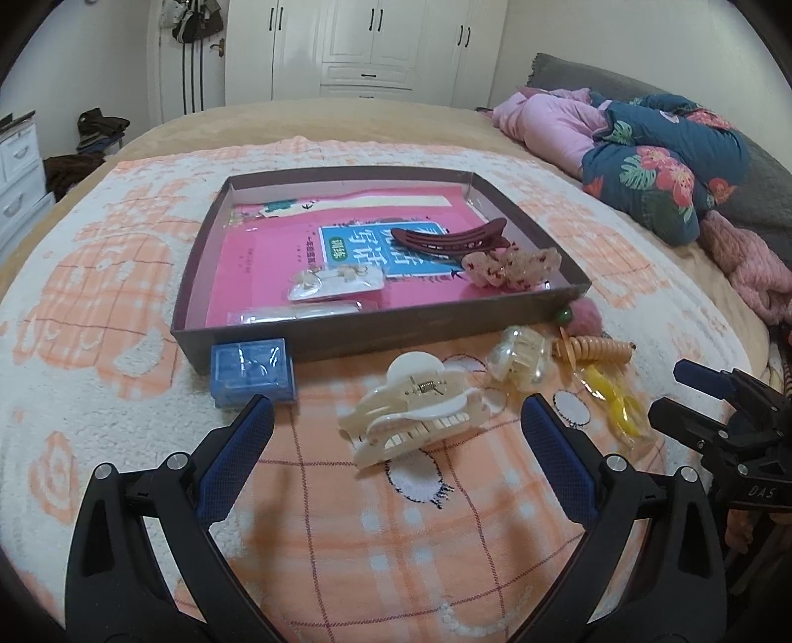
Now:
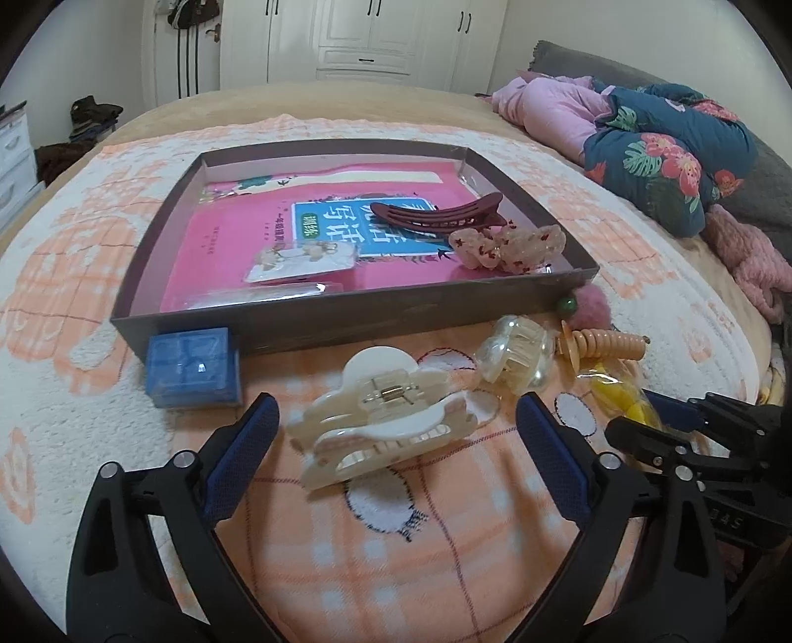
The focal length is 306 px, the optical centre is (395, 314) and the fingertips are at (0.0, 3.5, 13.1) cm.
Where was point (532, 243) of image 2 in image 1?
[532, 264]
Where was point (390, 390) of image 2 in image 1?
[425, 384]
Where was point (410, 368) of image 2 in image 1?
[438, 368]
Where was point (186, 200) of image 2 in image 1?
[219, 222]
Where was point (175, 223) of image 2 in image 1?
[212, 243]
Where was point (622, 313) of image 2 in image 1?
[614, 321]
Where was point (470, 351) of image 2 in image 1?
[482, 356]
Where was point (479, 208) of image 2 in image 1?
[486, 233]
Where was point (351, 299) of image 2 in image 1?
[384, 316]
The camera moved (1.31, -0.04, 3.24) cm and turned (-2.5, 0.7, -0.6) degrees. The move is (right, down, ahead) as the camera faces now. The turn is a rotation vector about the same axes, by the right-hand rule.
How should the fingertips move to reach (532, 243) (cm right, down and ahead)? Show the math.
Match in image 1: (532, 264)
Lens distortion: small
Without the rotation = (532, 264) rotated by (2.5, -0.7, 0.6) degrees = (529, 252)
Shift in y = 252 - 243 = 9 px, too small to triangulate
Estimated depth ≈ 17.5 cm
Right of the camera ≈ 8.6 cm
Down from the camera ≈ -4.5 cm
From the fingertips = (right, down, depth) - fingertips = (8.6, -4.5, 17.5) - (0.0, 3.5, 13.1) = (8.6, -8.0, 4.4) cm
Is that point where the fingertips would close? no
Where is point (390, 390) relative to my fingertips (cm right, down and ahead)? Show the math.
Match in image 1: (425, 384)
Lens distortion: small
Without the rotation = (425, 384) rotated by (2.5, -0.7, 0.6) degrees = (420, 370)
Shift in x = 420 - 390 = 30 px
Pixels from centre = 420 - 395 = 25 px
Depth = (focal length * move right - pixels from centre * move ahead) / shift = (306 * 1.31 - 25 * 3.24) / 30 = (400.86 - 81) / 30 = 319.86 / 30 = 10.7 cm
Right of the camera = (x - centre x) * depth / focal length = (390 - 395) * 10.7 / 306 = -0.2 cm
Down from the camera = (y - centre y) * depth / focal length = (390 - 314) * 10.7 / 306 = 2.7 cm
From the fingertips = (right, down, depth) - fingertips = (-0.2, 2.7, 10.7) - (0.0, 3.5, 13.1) = (-0.2, -0.8, -2.4) cm
Is that point where the fingertips would close? maybe
